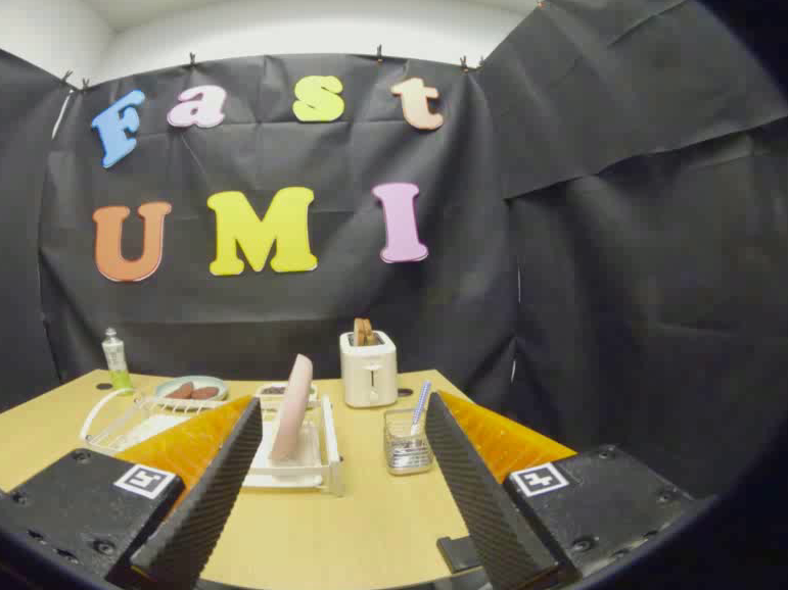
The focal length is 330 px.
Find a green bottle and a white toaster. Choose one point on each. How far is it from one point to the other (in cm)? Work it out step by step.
Green bottle: at (117, 360), depth: about 69.1 cm
White toaster: at (368, 367), depth: about 70.7 cm
Offset in the image plane: about 66.3 cm
Depth offset = 70.7 - 69.1 = 1.6 cm
Distance = sqrt(offset in the image plane^2 + depth offset^2) = sqrt(66.3^2 + 1.6^2) = 66.3 cm
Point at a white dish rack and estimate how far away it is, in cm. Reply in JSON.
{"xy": [299, 468], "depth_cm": 35.7}
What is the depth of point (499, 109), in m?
1.057
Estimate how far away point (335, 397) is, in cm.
78.3
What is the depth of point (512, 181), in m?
1.069
